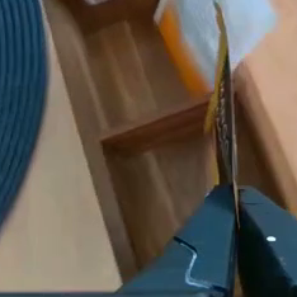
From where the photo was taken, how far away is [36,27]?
25.4 centimetres

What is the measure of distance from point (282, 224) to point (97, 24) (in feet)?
0.604

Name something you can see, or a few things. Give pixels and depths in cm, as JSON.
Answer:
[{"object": "box", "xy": [136, 128], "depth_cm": 20.2}]

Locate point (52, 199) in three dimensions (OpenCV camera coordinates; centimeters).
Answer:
(-5.0, 2.7, 22.9)

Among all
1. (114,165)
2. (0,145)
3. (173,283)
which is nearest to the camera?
(173,283)

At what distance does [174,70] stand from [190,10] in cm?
4.5

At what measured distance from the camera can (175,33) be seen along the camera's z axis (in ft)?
0.698

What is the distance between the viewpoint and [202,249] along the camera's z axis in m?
0.071

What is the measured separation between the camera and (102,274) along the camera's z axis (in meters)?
0.214

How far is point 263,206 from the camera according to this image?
89 millimetres

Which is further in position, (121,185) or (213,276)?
(121,185)

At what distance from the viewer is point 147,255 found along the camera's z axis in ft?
0.686

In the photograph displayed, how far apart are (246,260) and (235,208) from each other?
0.011 meters

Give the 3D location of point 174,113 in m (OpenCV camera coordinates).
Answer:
(0.013, -0.017, 0.197)

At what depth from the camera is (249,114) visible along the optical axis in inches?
8.52

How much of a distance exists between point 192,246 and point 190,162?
0.478 feet

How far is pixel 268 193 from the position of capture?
204 mm

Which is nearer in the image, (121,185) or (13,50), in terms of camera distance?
(121,185)
